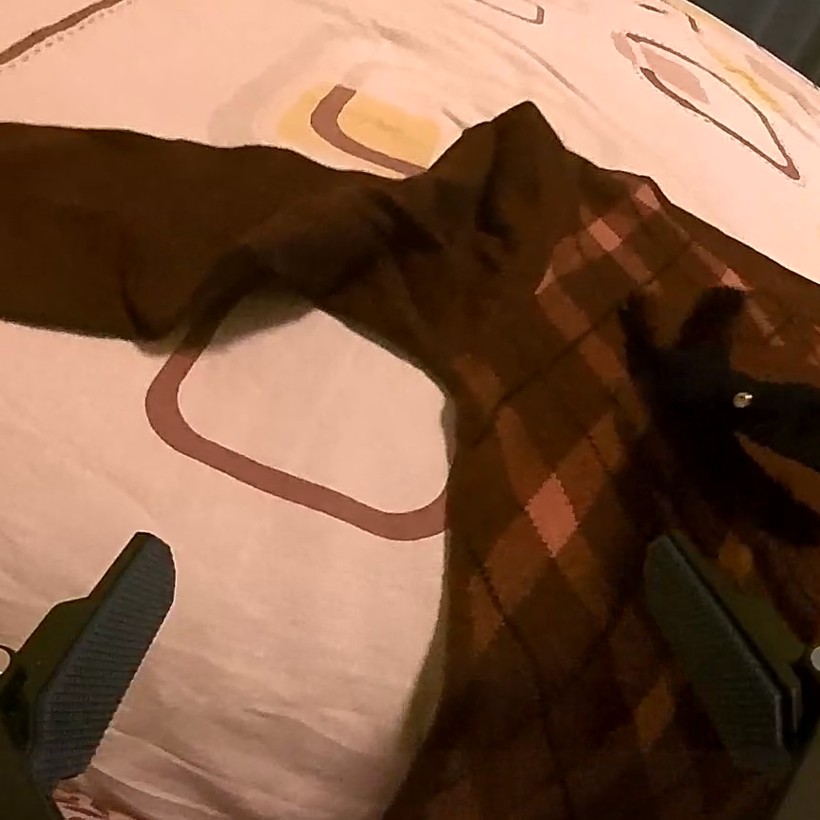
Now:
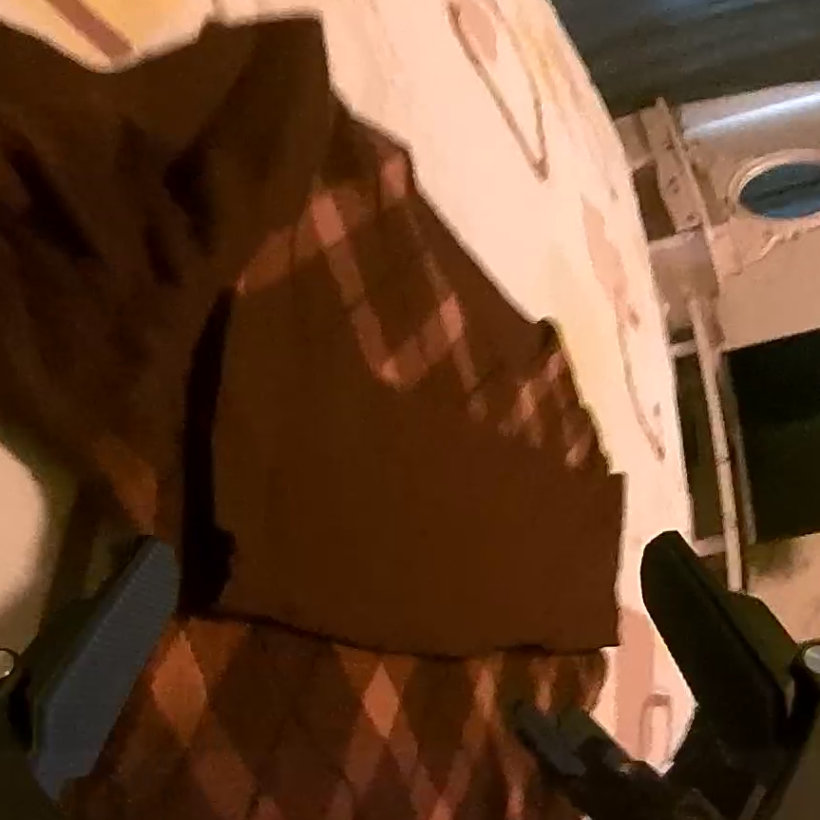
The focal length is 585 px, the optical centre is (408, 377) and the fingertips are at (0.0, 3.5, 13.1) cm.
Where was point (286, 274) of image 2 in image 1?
[582, 265]
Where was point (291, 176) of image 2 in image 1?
[556, 200]
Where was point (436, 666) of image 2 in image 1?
[788, 547]
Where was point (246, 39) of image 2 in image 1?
[487, 129]
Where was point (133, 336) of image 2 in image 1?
[477, 302]
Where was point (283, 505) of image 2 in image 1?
[620, 403]
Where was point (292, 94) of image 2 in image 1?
[534, 152]
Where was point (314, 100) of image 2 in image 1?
[551, 152]
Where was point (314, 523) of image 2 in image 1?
[650, 417]
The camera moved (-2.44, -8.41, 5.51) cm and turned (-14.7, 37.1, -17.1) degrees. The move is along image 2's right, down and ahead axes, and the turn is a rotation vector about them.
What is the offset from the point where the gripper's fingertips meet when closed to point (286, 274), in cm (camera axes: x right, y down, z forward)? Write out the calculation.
Same point in image 1: (582, 265)
Lens distortion: small
Corrected for the turn = (582, 265) rotated by (14.7, -37.1, 17.1) degrees = (245, 96)
Shift in y = 96 - 274 = -178 px
Pixels from centre = 96 - 377 = -281 px
Depth = (focal length * move down - pixels from centre * move ahead) / shift = (585 * (-8.41) - (-281) * 5.51) / (-178) = (-4919.85 - (-1548.31)) / (-178) = -3371.54 / (-178) = 18.9 cm
Right of the camera ≈ -4.1 cm
Down from the camera ≈ -3.4 cm
Offset = (right, down, depth) - fingertips = (-4.1, -3.4, 18.9) - (0.0, 3.5, 13.1) = (-4.1, -6.9, 5.8) cm
Between the fingers? no
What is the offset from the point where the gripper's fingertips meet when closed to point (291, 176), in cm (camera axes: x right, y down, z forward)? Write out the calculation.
Same point in image 1: (556, 200)
Lens distortion: small
Corrected for the turn = (556, 200) rotated by (14.7, -37.1, 17.1) degrees = (240, 9)
Shift in y = 9 - 176 = -167 px
Pixels from centre = 9 - 377 = -368 px
Depth = (focal length * move down - pixels from centre * move ahead) / shift = (585 * (-8.41) - (-368) * 5.51) / (-167) = (-4919.85 - (-2027.68)) / (-167) = -2892.17 / (-167) = 17.3 cm
Right of the camera ≈ -3.7 cm
Down from the camera ≈ -6.3 cm
Offset = (right, down, depth) - fingertips = (-3.7, -6.3, 17.3) - (0.0, 3.5, 13.1) = (-3.7, -9.8, 4.2) cm
Between the fingers? no
